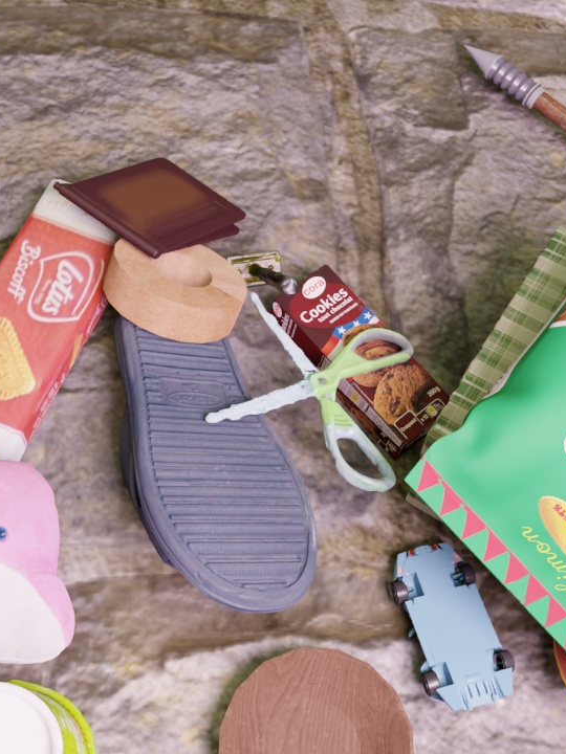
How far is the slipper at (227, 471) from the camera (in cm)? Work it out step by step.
Opposite edges: (123, 318), (271, 612)
Real size across the line of sight: about 21.1 cm
Size in the image = sqrt((271 - 123)^2 + (612 - 318)^2) = 329 px
Focal length: about 960 px
Distance = focal length * real size / size in the image = 960 * 21.1 / 329 = 61.6 cm
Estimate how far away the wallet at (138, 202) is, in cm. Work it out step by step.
Opposite edges: (55, 186), (244, 217)
Real size across the line of sight: about 13.7 cm
Size in the image = sqrt((244 - 55)^2 + (217 - 186)^2) = 192 px
Distance = focal length * real size / size in the image = 960 * 13.7 / 192 = 68.5 cm
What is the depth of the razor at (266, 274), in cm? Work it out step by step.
Opposite edges: (232, 266), (295, 280)
Real size across the line of sight: about 4.6 cm
Size in the image = sqrt((295 - 232)^2 + (280 - 266)^2) = 65 px
Distance = focal length * real size / size in the image = 960 * 4.6 / 65 = 67.9 cm
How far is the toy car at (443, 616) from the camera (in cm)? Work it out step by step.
Opposite edges: (423, 545), (480, 706)
Real size across the line of sight: about 11.1 cm
Size in the image = sqrt((480 - 423)^2 + (706 - 545)^2) = 171 px
Distance = focal length * real size / size in the image = 960 * 11.1 / 171 = 62.3 cm
